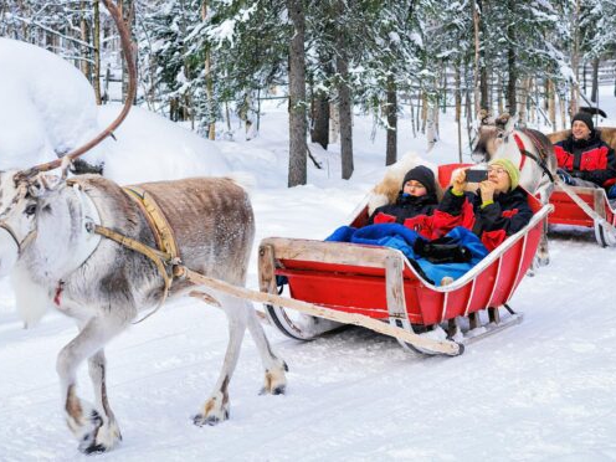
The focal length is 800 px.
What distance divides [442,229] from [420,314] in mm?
1482

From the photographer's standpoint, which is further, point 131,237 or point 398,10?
point 398,10

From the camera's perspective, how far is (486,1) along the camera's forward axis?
19026 millimetres

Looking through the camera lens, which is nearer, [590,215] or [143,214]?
[143,214]

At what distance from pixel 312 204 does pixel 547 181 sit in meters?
4.70

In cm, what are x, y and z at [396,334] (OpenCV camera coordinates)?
(57, 66, 508)

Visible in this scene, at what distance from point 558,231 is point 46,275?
8938 millimetres

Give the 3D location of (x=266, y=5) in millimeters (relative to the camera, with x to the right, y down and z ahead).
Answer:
(-765, -4177, 14945)

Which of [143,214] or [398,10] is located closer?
[143,214]

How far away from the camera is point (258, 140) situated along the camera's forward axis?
24.4m

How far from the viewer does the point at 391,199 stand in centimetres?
727

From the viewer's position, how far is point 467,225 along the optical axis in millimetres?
6933

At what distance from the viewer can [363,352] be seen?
591 centimetres

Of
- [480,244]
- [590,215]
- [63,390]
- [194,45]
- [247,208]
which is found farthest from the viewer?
[194,45]

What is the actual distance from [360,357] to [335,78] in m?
11.0

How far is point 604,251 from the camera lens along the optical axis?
9.79m

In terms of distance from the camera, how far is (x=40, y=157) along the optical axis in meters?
13.1

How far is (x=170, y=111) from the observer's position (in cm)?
2932

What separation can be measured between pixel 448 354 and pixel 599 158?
259 inches

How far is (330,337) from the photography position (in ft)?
20.7

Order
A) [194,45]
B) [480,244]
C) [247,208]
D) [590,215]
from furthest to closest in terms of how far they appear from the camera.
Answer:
1. [194,45]
2. [590,215]
3. [480,244]
4. [247,208]

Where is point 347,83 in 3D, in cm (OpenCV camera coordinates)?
(77, -290, 1575)

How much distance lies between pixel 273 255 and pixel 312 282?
339 millimetres
